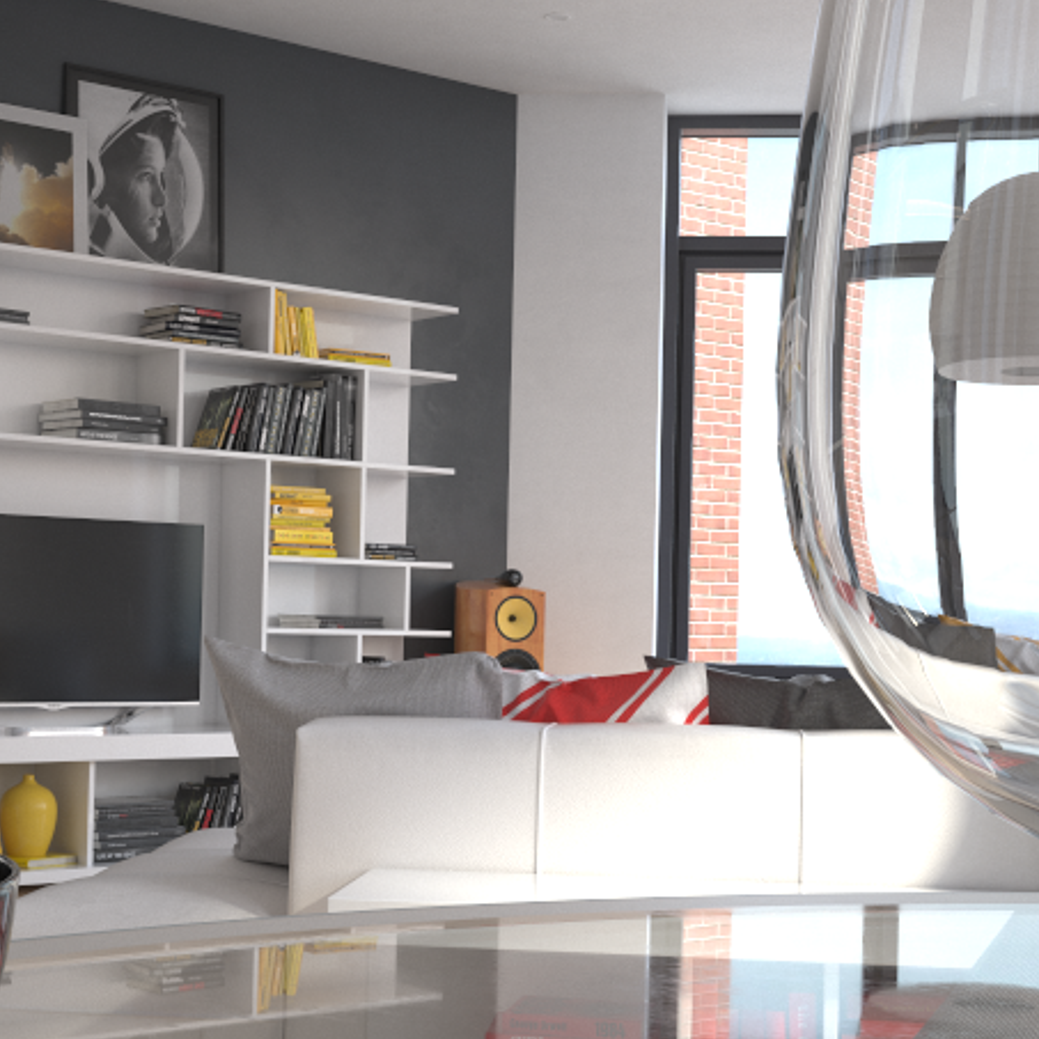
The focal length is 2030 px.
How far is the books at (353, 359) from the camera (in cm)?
740.8
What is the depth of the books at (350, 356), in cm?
741.3
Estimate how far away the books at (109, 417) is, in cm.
683.2
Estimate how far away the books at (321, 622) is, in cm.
738.5
